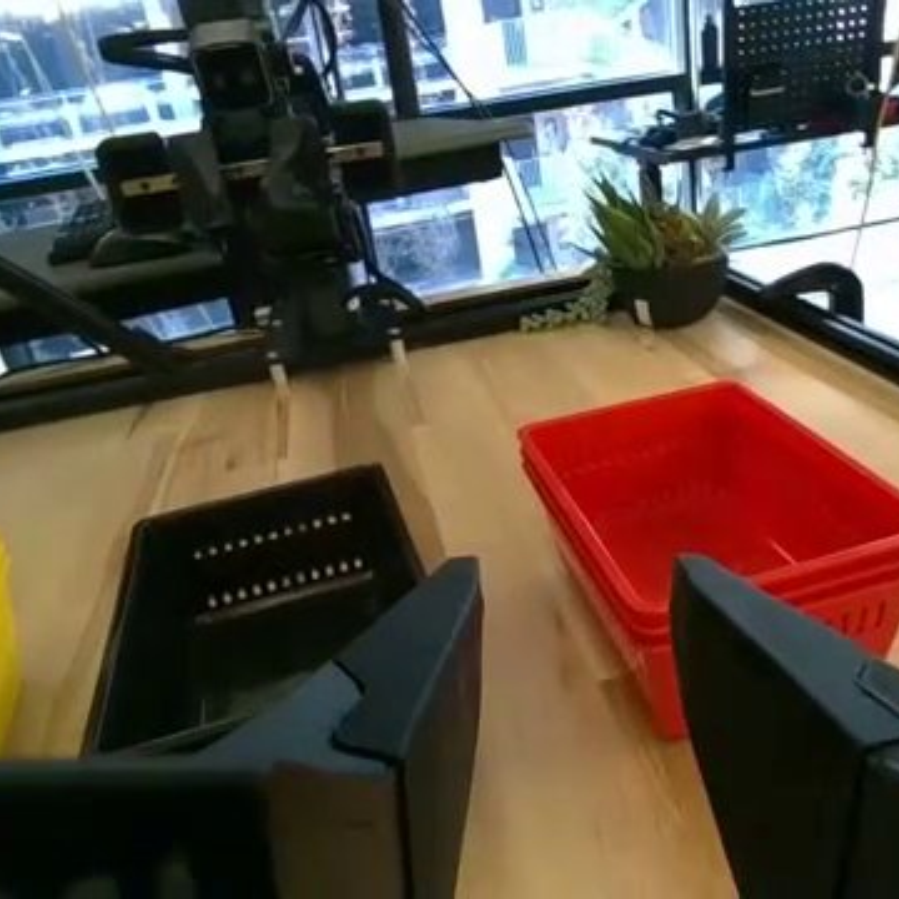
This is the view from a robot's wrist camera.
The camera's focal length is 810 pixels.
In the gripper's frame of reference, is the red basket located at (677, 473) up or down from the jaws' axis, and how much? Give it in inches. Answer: 4.0 inches down.
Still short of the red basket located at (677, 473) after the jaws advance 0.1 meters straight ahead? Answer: Yep.
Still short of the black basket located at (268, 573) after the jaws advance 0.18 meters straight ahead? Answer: Yep.
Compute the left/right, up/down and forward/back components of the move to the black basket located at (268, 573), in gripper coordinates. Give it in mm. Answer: 123 millimeters to the left / 134 millimeters down / 245 millimeters forward.
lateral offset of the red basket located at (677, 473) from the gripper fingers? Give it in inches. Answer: 3.1 inches to the right.
